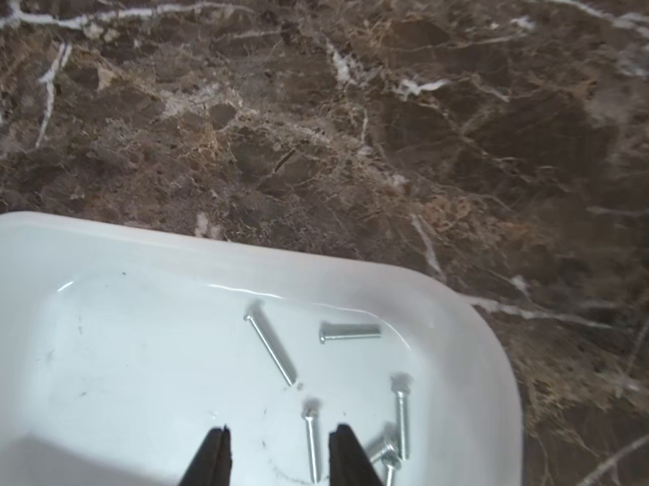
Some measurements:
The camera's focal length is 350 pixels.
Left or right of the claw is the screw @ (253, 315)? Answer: left
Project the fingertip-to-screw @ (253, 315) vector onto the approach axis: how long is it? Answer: 0.100 m
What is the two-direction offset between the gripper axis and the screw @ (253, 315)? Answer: 0.014 m to the left; 0.031 m down
